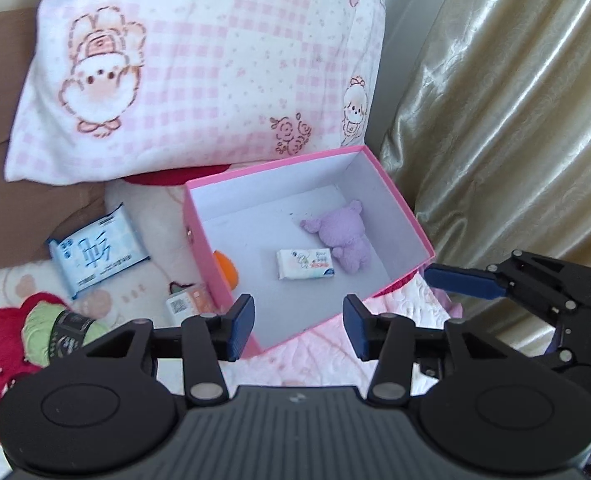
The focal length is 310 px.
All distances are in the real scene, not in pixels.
direct distance the spot at 82,172–the spot at 501,200 = 84.2 cm.
nearer of the spot at 501,200 and the spot at 149,347 = The spot at 149,347.
the spot at 82,172-to-spot at 228,67 depth gap = 8.1 cm.
camera depth of the spot at 284,97 = 46.2 cm.
greater camera distance (the spot at 439,74, the spot at 86,205) = The spot at 439,74.
real distance the spot at 149,347 to the spot at 86,205 = 33.6 cm.
